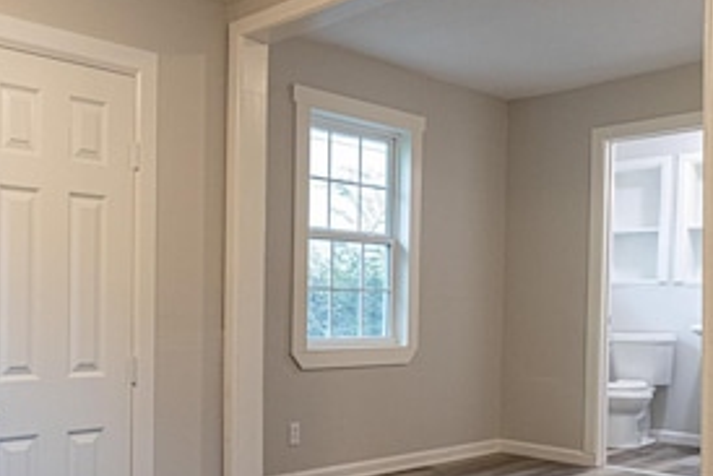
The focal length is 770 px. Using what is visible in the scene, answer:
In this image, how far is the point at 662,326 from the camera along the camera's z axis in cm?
684

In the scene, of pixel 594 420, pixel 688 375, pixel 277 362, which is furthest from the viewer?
pixel 688 375

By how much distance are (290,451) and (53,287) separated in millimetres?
2084

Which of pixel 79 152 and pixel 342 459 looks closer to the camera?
pixel 79 152

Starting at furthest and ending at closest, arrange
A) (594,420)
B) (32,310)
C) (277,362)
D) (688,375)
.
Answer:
(688,375), (594,420), (277,362), (32,310)

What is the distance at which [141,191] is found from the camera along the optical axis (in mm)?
2706

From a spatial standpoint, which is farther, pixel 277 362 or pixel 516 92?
pixel 516 92

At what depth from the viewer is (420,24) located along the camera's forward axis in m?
4.10

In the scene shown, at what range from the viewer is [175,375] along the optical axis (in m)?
2.78

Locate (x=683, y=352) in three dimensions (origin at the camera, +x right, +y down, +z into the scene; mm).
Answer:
(2491, 945, 6690)

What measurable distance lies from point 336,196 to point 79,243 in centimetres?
227

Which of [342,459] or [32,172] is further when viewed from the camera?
[342,459]

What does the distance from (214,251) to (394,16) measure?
1.65 metres

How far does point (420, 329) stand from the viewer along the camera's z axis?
16.4 feet

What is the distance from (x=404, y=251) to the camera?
4.95m

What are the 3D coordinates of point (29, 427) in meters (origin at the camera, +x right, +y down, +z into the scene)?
(-1.06, 0.62, 2.33)

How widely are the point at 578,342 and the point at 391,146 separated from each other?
5.72ft

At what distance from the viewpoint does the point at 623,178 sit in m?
7.19

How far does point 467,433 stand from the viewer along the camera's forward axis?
17.5 feet

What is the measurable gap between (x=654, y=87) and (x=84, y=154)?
3744 millimetres

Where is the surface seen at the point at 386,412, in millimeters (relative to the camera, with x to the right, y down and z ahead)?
(160, 1063, 4722)

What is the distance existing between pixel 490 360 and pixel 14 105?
3.95 m

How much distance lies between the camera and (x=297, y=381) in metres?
4.19
